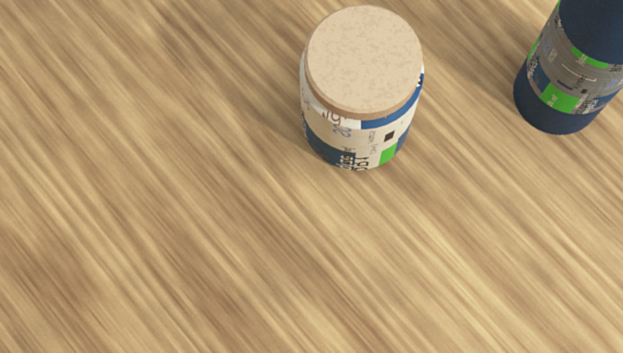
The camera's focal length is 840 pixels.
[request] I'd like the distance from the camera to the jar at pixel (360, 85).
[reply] ~463 mm.
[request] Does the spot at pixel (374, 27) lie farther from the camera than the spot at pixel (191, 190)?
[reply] No.
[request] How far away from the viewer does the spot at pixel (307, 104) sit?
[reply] ~492 mm.
